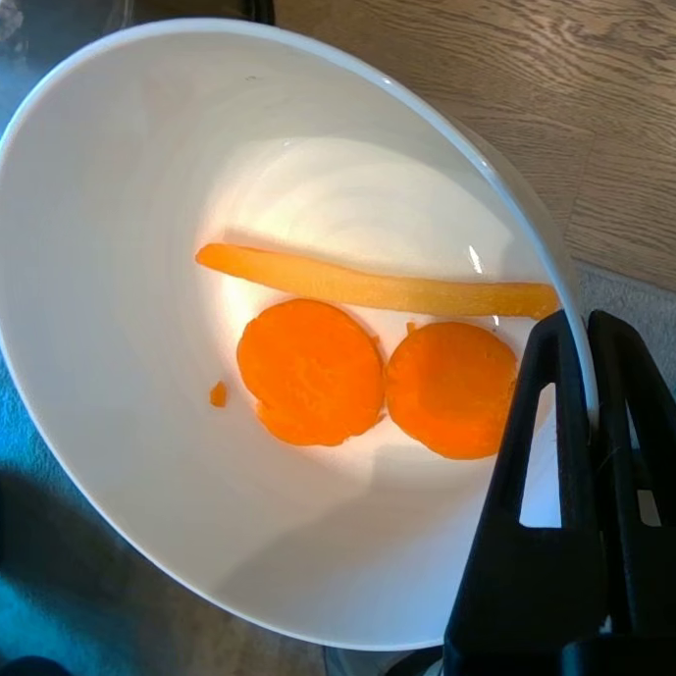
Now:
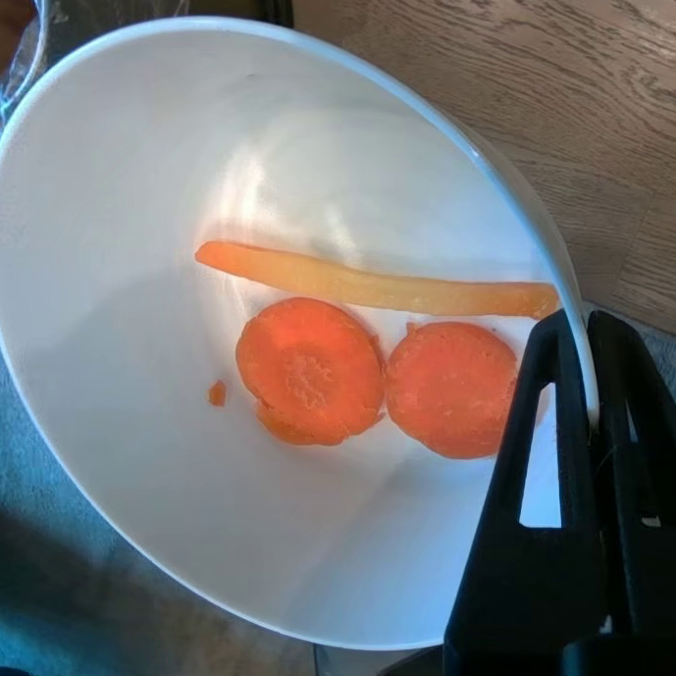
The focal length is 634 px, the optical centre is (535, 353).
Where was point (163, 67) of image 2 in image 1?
on the gripper
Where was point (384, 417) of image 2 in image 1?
moved
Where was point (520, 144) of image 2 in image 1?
[467, 101]
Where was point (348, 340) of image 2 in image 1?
moved
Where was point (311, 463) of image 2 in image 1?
moved
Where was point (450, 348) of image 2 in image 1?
moved
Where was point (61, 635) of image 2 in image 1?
[89, 623]
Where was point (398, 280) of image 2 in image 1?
moved
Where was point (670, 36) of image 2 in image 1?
out of view
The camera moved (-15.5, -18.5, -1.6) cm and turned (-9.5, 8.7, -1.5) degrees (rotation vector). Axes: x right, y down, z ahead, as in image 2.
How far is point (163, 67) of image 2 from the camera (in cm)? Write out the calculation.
Same point in image 1: it moves with the camera, so can't triangulate
Depth ≈ 10.1 cm
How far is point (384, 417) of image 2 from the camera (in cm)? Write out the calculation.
Same point in image 1: it moved, so can't triangulate
Depth ≈ 16.0 cm
